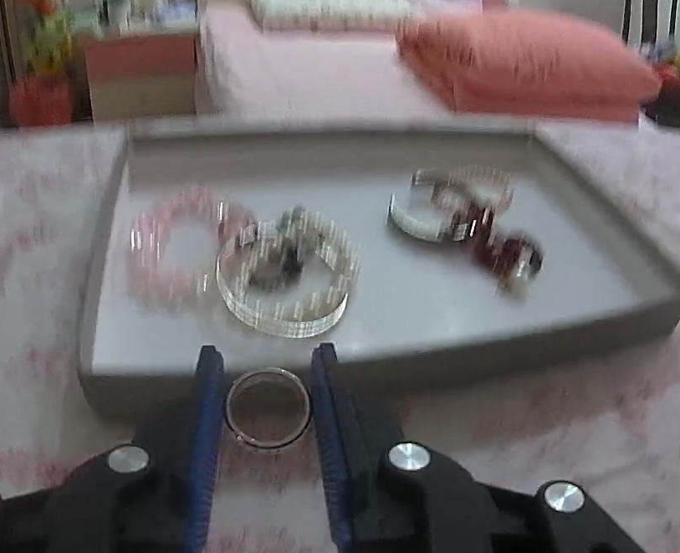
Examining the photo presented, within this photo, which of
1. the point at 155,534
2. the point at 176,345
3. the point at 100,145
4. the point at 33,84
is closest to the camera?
the point at 155,534

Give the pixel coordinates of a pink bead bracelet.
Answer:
(171,243)

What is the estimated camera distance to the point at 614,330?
0.803 feet

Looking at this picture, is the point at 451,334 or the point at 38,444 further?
the point at 451,334

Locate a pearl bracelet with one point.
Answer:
(286,289)

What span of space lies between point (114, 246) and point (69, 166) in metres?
0.137

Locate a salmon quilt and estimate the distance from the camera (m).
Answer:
[521,67], 1.183 m

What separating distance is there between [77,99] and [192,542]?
2190mm

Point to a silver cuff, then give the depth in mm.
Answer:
(417, 212), 342 mm

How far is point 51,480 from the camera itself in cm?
16.8

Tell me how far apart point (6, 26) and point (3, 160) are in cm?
197.5

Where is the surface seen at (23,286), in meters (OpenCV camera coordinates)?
(-0.174, 0.008, 0.246)

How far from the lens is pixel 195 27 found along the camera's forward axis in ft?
5.658

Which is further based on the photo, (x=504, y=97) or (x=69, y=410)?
(x=504, y=97)

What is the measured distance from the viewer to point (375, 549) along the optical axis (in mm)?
70

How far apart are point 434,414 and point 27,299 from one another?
0.705 ft

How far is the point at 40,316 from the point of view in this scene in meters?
0.232

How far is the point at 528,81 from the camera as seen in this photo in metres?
1.197

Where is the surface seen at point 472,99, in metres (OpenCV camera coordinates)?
(0.350, -0.446, 1.240)

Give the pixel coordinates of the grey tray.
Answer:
(438,360)

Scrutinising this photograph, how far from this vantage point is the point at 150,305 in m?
0.248

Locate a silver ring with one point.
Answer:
[268,412]

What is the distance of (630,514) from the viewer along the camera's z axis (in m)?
0.185
